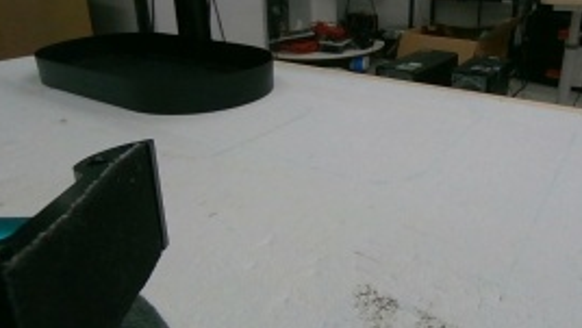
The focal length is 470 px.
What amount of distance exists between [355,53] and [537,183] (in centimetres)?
278.8

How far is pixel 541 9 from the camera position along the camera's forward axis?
96.45 inches

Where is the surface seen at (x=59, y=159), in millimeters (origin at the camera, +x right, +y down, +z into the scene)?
(-158, -4, 341)

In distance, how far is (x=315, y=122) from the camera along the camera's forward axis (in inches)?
15.09

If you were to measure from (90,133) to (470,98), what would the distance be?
0.32 meters

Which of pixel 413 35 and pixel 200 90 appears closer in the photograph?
pixel 200 90

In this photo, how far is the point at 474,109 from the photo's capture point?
39.3 cm

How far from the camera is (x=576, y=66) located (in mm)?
1600

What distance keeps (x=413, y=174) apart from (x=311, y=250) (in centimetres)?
9.8

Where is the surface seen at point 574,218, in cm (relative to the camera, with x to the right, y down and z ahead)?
(14.9, 2.9, 23.6)

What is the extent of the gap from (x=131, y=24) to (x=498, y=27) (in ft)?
6.22

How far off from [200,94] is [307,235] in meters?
0.21

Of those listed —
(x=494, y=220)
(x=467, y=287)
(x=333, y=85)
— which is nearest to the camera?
(x=467, y=287)

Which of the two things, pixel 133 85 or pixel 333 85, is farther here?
pixel 333 85

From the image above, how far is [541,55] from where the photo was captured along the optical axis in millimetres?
2534

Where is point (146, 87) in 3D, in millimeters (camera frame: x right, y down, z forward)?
(-122, -65, 412)

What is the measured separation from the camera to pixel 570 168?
285 millimetres

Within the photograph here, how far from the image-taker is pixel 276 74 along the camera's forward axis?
0.53m

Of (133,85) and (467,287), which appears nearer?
(467,287)

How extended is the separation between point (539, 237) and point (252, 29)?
2.64 meters

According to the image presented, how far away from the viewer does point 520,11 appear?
2.65m

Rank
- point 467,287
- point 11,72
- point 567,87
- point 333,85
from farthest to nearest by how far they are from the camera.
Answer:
point 567,87 > point 11,72 > point 333,85 > point 467,287

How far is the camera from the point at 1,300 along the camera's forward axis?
0.06 metres
